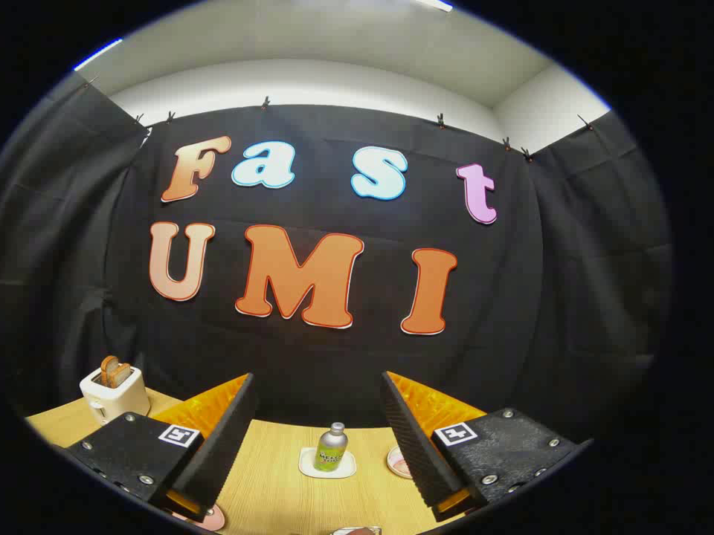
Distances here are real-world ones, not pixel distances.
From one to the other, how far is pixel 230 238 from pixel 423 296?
620 millimetres

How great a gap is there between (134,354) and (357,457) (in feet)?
3.083

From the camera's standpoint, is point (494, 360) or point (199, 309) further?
point (494, 360)

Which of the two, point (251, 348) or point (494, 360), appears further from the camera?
point (494, 360)

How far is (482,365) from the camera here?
0.706 meters

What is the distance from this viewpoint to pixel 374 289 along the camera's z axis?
2.275 feet

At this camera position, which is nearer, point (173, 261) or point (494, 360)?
point (173, 261)

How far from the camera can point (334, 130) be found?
745 mm

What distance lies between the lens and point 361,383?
2.194ft

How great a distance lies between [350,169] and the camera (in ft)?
2.390

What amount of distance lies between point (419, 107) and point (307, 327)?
114.1cm

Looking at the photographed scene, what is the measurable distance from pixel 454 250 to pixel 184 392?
1109 mm

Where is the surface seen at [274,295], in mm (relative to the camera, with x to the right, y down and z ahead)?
(-237, 92, 667)

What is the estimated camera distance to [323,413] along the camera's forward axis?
2.129 ft

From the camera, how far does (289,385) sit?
2.126ft

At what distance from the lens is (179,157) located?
675 mm

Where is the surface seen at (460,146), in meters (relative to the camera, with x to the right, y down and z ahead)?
(0.429, -0.543, 0.790)
